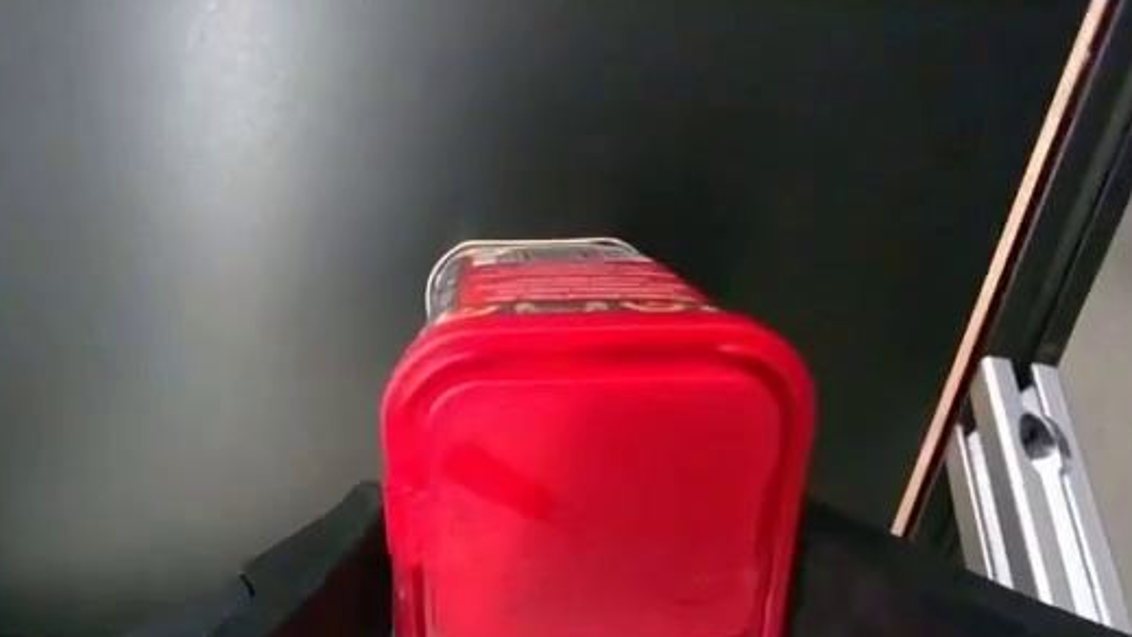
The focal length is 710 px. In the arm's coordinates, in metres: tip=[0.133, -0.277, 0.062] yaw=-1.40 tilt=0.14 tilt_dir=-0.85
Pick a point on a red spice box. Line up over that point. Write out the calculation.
Red spice box: pixel (592, 520)
Where the gripper would land: (571, 518)
Gap right in the image ≈ -0.003 m
Gap up in the image ≈ 0.013 m
Image right, in the arm's axes = (cos(yaw), sin(yaw)) = (cos(-1.40), sin(-1.40)) = (0.170, -0.985)
Image up, in the arm's axes = (-sin(yaw), cos(yaw)) = (0.985, 0.170)
Move = gap right · image right + gap up · image up = -0.003 · (0.170, -0.985) + 0.013 · (0.985, 0.170) = (0.012, 0.005) m
New position = tip + move = (0.133, -0.277) + (0.012, 0.005) = (0.145, -0.272) m
Length of the move = √(0.012² + 0.005²) = 0.013 m
Already lined up (within 0.02 m)? 0.013 < 0.02, so yes
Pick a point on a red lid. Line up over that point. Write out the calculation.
Red lid: pixel (413, 542)
Where the gripper would land: (571, 518)
Gap right in the image ≈ -0.024 m
Gap up in the image ≈ 0.010 m, ignoring height (the point only appears below the landing spot because of the viewpoint)
Image right, in the arm's axes = (cos(yaw), sin(yaw)) = (cos(-1.40), sin(-1.40)) = (0.170, -0.985)
Image up, in the arm's axes = (-sin(yaw), cos(yaw)) = (0.985, 0.170)
Move = gap right · image right + gap up · image up = -0.024 · (0.170, -0.985) + 0.010 · (0.985, 0.170) = (0.006, 0.025) m
New position = tip + move = (0.133, -0.277) + (0.006, 0.025) = (0.139, -0.252) m
Length of the move = √(0.006² + 0.025²) = 0.026 m
Already lined up (within 0.02 m)? 0.026 ≥ 0.02, so no
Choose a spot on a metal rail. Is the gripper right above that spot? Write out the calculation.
Metal rail: pixel (1028, 465)
Where the gripper would land: (571, 518)
Gap right in the image ≈ 0.114 m
Gap up in the image ≈ -0.011 m, ignoring height (the point only appears above the landing spot because of the viewpoint)
Image right, in the arm's axes = (cos(yaw), sin(yaw)) = (cos(-1.40), sin(-1.40)) = (0.170, -0.985)
Image up, in the arm's axes = (-sin(yaw), cos(yaw)) = (0.985, 0.170)
Move = gap right · image right + gap up · image up = 0.114 · (0.170, -0.985) + (-0.011) · (0.985, 0.170) = (0.009, -0.114) m
New position = tip + move = (0.133, -0.277) + (0.009, -0.114) = (0.142, -0.391) m
Length of the move = √(0.009² + (-0.114)²) = 0.114 m
Lined up (within 0.02 m)? 0.114 ≥ 0.02, so no
